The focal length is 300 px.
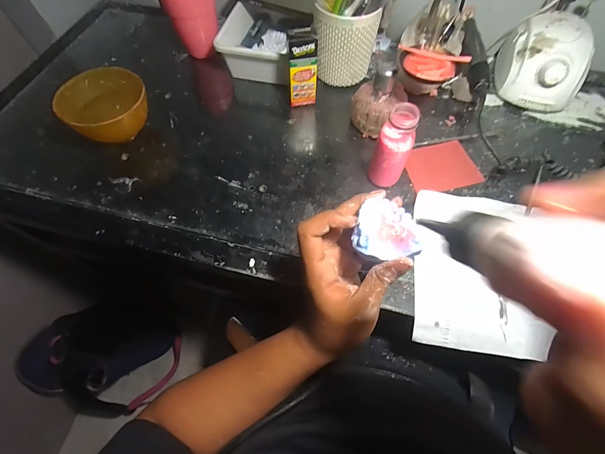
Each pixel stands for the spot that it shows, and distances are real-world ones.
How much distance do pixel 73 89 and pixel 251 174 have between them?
266 millimetres

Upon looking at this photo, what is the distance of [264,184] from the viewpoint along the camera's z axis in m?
0.403

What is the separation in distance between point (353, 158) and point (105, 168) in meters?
0.348

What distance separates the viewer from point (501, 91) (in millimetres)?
456

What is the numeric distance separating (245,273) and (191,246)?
7.6 cm

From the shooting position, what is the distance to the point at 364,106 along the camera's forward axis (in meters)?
0.405

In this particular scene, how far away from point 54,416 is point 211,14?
1023 mm

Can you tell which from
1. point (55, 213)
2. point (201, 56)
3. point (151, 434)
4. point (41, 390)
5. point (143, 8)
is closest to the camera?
point (151, 434)

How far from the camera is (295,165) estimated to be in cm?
41.5

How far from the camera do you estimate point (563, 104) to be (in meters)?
0.432

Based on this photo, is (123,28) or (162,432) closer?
(162,432)

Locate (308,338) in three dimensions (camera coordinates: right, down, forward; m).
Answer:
(0.006, 0.111, 0.298)

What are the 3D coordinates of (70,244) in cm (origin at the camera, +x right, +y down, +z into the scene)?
(-35.2, 2.6, 45.1)

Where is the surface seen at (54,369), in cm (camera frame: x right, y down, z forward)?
(-55.7, 31.9, 66.8)

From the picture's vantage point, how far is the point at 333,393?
30.9 cm

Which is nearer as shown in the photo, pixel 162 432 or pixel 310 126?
pixel 162 432

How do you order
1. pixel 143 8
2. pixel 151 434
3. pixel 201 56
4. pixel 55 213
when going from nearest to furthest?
pixel 151 434 < pixel 55 213 < pixel 201 56 < pixel 143 8

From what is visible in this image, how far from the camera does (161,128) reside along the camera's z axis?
446mm

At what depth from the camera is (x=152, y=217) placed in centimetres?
37.7

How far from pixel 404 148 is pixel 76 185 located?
1.383 feet

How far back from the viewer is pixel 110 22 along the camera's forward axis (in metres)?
0.568

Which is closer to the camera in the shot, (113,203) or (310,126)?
(113,203)

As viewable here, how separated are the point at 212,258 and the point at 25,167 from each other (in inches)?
11.94
